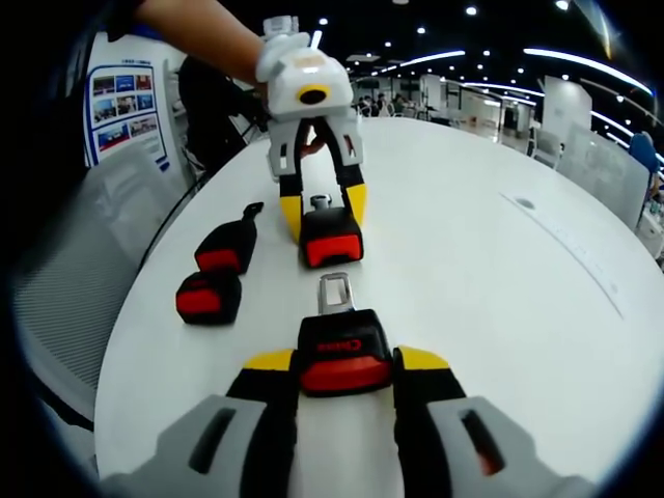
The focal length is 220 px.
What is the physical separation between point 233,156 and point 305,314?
114.8 cm

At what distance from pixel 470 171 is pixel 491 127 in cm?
594.0

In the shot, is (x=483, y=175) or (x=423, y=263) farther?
(x=483, y=175)

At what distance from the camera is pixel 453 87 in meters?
3.980

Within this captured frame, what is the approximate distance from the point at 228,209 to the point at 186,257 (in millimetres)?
118

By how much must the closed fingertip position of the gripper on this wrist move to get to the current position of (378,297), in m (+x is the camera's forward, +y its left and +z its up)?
(0.036, -0.025, 0.030)

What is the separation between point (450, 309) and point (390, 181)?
25.6 cm

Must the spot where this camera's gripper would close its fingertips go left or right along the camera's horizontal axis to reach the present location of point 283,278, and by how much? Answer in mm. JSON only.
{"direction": "left", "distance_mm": 52}

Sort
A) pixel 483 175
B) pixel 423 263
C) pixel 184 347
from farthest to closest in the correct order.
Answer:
pixel 483 175 > pixel 423 263 > pixel 184 347

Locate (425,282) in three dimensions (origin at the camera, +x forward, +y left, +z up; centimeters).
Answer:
(16.8, -7.0, -2.3)

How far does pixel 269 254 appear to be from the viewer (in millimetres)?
212

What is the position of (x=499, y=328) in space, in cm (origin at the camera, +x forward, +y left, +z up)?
(12.4, -11.9, -5.5)

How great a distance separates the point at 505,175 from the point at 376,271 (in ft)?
1.497

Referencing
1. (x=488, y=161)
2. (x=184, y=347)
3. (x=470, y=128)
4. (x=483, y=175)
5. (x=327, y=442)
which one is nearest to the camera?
(x=327, y=442)

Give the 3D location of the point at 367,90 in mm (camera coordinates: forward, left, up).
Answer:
(4902, -798, 4647)

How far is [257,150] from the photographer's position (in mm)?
686

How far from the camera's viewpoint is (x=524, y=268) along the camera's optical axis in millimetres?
165

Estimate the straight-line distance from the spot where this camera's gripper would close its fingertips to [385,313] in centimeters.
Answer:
4.2

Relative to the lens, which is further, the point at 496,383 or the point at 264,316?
the point at 264,316

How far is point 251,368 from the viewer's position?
0.263 ft

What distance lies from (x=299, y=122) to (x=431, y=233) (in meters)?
0.180

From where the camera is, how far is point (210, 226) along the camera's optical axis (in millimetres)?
274

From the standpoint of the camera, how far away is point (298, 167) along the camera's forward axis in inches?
8.16

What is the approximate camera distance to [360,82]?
4.805 meters

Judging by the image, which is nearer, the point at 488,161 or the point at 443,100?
the point at 488,161

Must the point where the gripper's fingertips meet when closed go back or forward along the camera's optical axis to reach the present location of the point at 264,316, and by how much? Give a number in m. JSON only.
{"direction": "forward", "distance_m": 0.029}

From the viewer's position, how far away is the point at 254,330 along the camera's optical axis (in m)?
0.145
